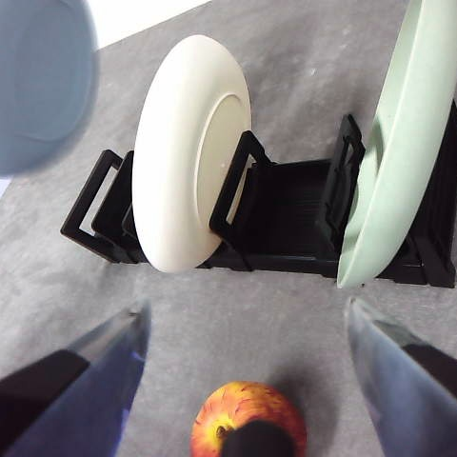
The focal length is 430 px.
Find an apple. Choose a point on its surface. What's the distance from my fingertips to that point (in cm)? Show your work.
Where the fingertips would meet: at (253, 330), depth: about 12.3 cm
Apple: at (241, 402), depth: about 27.6 cm
Ahead = object depth - fingertip depth = 27.6 - 12.3 = 15.3 cm
Right of the fingertips: about -0.7 cm
Down from the fingertips: about 8.3 cm
Total distance = sqrt(ahead^2 + right^2 + down^2) = sqrt(15.3^2 + (-0.7)^2 + 8.3^2) = 17.4 cm
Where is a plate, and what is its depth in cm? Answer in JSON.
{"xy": [195, 118], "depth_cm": 29.8}
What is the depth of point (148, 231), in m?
0.300
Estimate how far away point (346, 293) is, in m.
0.348
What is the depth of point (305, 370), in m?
0.333
